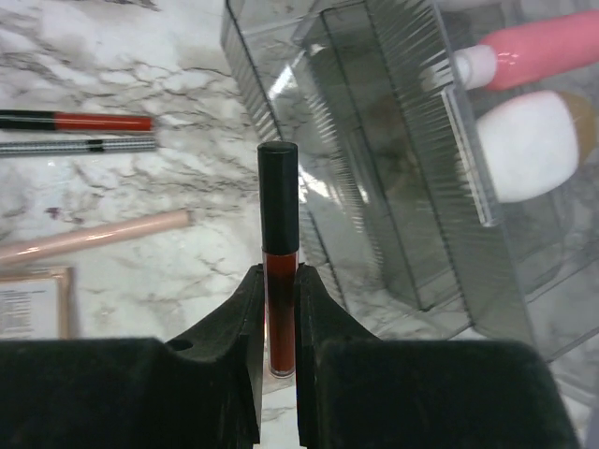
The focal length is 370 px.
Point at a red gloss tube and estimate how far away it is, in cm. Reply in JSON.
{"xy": [277, 156], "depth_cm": 11.8}
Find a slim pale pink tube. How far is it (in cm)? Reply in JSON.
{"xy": [47, 247], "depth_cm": 26.0}
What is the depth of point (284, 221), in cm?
12.7
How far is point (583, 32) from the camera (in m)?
0.21
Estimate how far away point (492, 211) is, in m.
0.18
